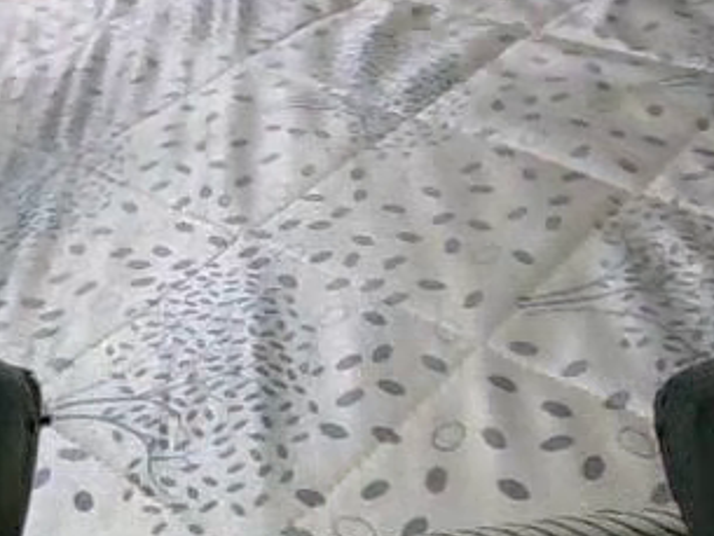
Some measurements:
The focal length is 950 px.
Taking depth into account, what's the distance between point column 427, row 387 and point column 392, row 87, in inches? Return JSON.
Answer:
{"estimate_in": 7.2}
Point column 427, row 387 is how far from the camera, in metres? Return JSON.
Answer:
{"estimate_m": 0.276}
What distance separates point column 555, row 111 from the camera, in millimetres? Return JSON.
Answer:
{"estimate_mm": 396}
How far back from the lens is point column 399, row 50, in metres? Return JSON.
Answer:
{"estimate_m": 0.448}
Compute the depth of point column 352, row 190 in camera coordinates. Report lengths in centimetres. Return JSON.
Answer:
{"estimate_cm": 35.8}
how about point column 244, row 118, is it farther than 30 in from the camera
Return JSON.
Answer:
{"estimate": false}
